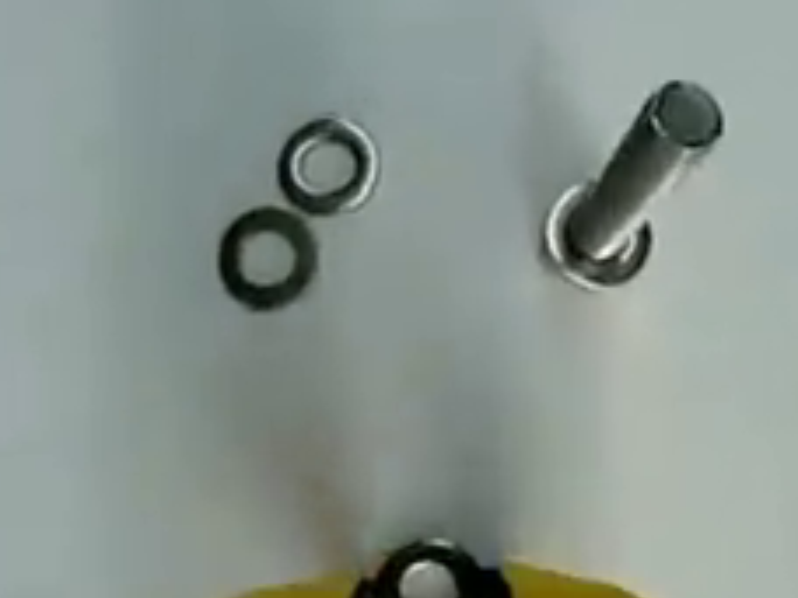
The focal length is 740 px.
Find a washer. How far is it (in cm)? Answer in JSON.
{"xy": [323, 134], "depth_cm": 14.4}
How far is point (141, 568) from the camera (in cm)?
12.7
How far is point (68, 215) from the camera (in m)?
0.14
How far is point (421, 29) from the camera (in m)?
0.15
